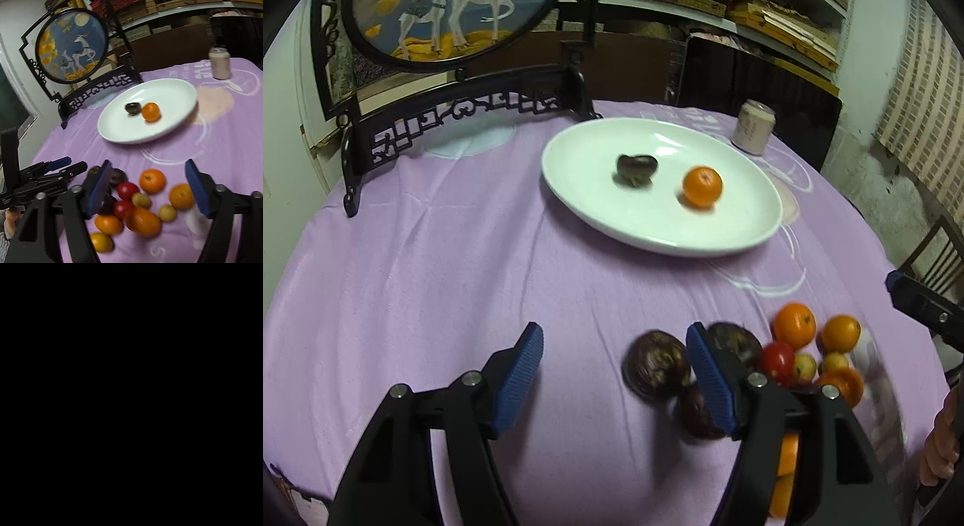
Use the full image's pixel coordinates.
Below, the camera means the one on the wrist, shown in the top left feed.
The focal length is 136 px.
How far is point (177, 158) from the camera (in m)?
0.221
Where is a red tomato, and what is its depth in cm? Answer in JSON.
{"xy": [127, 190], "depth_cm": 18.1}
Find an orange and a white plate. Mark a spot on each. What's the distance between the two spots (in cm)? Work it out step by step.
Orange: at (152, 180), depth ~ 17.9 cm
White plate: at (116, 135), depth ~ 31.1 cm
Difference in the image plane ~ 10.0 cm
Depth difference = 31.1 - 17.9 = 13.2 cm
Total distance = sqrt(difference in the image plane**2 + depth difference**2) = sqrt(10.0**2 + 13.2**2) = 16.6 cm
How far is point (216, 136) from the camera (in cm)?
21.9
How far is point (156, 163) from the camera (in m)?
0.230
